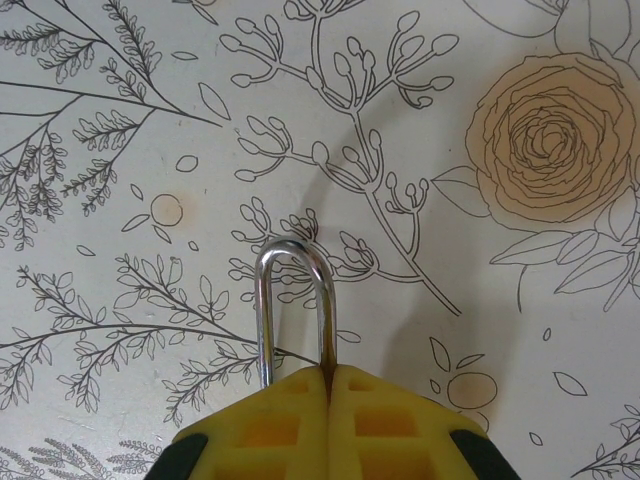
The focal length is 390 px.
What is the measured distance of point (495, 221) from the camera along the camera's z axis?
0.309 feet

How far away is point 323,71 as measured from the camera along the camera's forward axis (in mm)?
93

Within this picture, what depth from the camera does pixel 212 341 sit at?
10.9 cm

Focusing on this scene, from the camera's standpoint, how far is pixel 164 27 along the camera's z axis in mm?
95

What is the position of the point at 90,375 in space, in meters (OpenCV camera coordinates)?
(-0.070, 0.041, 0.116)

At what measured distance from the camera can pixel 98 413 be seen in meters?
0.118

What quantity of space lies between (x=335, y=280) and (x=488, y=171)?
4.6cm

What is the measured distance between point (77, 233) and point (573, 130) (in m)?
0.130

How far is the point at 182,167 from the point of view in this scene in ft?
0.332

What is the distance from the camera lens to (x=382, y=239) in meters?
0.098

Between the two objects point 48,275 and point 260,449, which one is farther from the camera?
point 48,275

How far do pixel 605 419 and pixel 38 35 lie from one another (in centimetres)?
17.7

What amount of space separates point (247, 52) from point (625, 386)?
12.6 cm

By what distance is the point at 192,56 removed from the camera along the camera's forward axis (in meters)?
0.096

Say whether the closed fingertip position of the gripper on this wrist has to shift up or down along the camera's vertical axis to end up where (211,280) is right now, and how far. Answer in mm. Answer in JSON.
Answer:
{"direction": "up", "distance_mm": 25}

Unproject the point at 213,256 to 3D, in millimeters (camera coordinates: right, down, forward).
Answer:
(-29, 5, 105)

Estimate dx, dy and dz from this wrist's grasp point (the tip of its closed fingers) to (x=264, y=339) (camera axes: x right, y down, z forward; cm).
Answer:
(-1.7, -0.8, 1.3)

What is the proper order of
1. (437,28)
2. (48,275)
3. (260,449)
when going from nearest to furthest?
(260,449) < (437,28) < (48,275)

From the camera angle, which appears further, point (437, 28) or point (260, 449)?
point (437, 28)

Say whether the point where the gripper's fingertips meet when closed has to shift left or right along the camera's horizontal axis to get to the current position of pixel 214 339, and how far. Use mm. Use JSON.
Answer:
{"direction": "left", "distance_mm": 32}

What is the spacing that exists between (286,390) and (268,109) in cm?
6.5

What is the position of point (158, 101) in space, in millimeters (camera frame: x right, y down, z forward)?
(-42, -35, 99)

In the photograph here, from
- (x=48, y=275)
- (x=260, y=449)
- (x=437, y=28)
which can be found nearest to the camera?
(x=260, y=449)

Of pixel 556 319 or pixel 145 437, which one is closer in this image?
pixel 556 319

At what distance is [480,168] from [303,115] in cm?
4.4

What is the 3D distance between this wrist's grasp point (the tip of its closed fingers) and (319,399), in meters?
0.020

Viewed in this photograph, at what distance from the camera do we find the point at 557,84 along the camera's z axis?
0.087m
